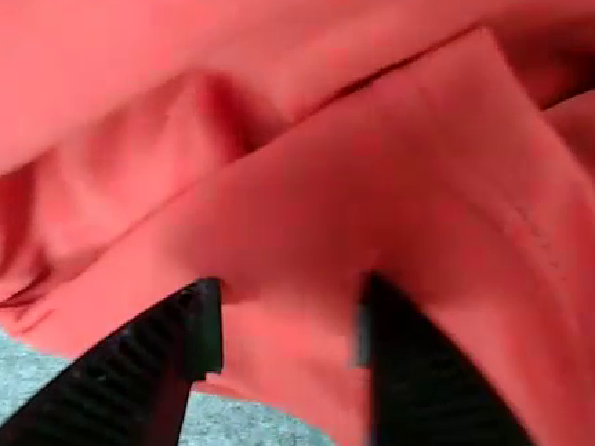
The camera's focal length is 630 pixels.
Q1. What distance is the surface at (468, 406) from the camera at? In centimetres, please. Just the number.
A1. 9.4

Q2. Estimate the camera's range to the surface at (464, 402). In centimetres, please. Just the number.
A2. 9.5

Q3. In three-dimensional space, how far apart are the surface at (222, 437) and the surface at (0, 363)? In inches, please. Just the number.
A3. 3.0

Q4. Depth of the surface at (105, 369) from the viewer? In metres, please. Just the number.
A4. 0.100

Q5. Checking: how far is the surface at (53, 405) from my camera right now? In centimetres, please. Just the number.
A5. 9.2

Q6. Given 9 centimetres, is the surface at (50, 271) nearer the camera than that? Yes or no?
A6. no

